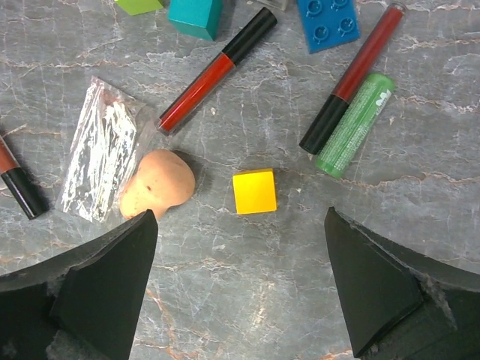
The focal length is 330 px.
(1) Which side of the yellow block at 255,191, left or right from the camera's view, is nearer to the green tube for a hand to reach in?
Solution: Right.
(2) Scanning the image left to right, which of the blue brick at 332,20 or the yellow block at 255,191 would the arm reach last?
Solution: The blue brick.
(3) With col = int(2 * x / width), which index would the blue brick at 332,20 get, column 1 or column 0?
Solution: Column 1.
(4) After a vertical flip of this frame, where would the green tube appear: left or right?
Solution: Right.
